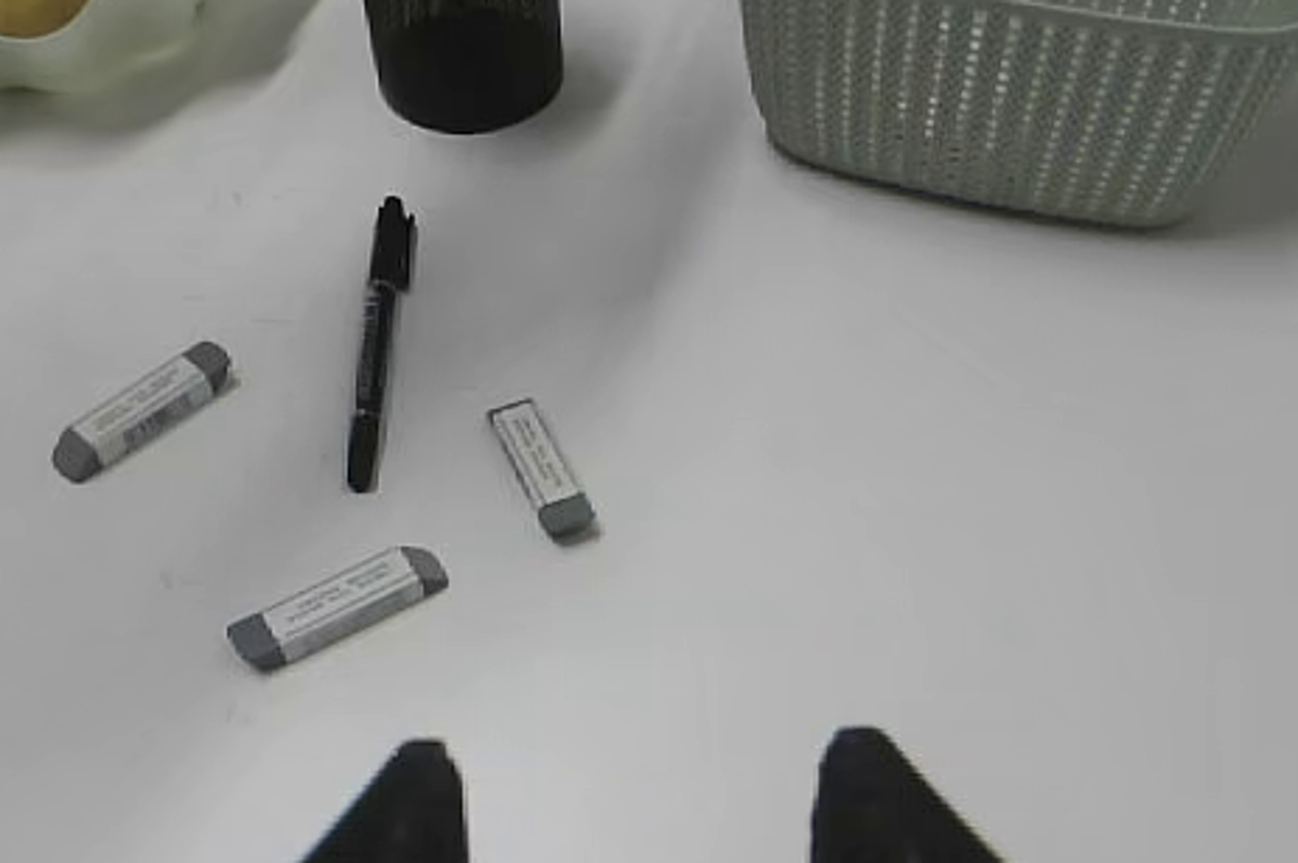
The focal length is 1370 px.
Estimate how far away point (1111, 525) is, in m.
0.414
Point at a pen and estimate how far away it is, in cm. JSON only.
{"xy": [393, 233], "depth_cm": 48.8}
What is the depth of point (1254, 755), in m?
0.365
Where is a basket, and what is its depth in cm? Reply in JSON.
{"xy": [1086, 79], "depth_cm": 44.6}
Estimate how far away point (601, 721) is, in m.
0.374
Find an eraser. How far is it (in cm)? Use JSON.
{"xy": [407, 575], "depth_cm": 39.4}
